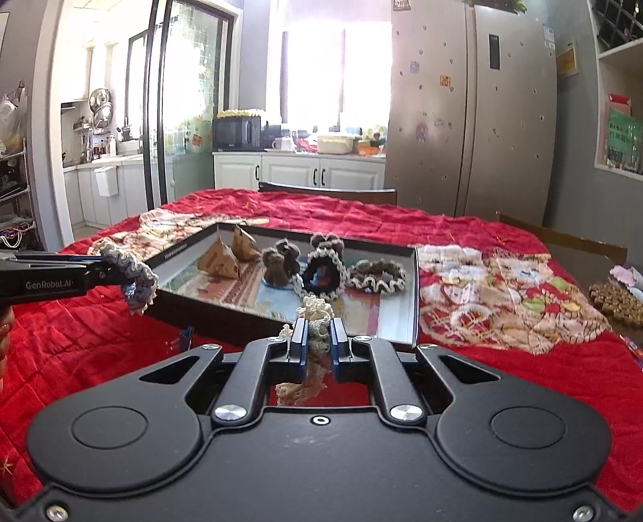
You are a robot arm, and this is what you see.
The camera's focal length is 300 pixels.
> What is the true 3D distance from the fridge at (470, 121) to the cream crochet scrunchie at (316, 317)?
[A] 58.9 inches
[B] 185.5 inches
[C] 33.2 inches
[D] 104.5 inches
[A]
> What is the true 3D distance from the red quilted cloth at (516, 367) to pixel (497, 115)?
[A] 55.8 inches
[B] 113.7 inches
[A]
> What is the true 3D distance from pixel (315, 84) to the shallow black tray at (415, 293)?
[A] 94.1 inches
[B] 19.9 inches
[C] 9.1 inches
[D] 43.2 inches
[A]
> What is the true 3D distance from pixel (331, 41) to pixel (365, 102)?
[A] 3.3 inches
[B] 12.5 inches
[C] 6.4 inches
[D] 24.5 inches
[D]
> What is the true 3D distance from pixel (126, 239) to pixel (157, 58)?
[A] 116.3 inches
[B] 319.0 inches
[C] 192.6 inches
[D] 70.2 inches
[D]
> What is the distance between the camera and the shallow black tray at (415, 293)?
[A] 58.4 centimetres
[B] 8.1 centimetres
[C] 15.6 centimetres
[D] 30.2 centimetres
[D]
